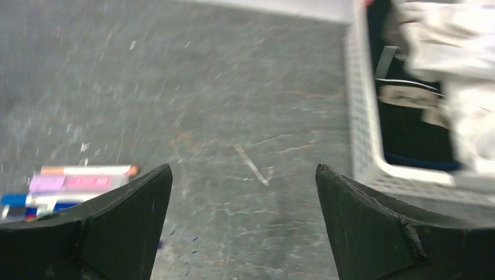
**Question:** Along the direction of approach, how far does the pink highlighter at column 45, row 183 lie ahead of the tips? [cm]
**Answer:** approx. 6.9cm

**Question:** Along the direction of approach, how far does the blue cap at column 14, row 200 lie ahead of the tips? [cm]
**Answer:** approx. 5.0cm

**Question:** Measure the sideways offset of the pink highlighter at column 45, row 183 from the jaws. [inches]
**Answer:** left by 9.5in

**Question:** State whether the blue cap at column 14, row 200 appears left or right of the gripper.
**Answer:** left

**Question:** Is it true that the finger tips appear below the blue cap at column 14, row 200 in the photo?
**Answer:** no

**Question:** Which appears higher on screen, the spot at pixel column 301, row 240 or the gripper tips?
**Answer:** the gripper tips

